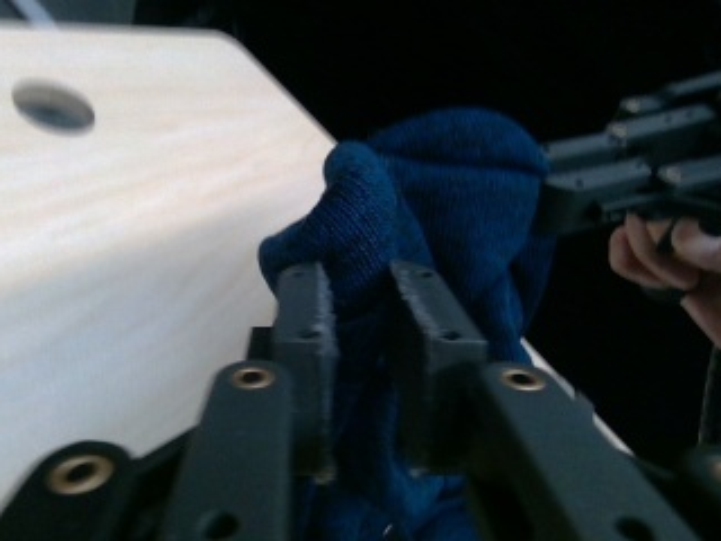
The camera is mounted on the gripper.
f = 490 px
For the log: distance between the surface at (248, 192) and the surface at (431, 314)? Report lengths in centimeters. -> That's roughly 30.7 cm.
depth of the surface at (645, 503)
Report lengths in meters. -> 0.052 m, roughly.
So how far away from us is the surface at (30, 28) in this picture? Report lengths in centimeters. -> It's about 34.1 cm away.
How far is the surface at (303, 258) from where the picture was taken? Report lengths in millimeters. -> Looks like 129 mm.
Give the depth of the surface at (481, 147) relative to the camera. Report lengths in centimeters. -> I'd say 17.3 cm.
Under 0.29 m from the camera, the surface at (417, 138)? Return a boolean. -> True
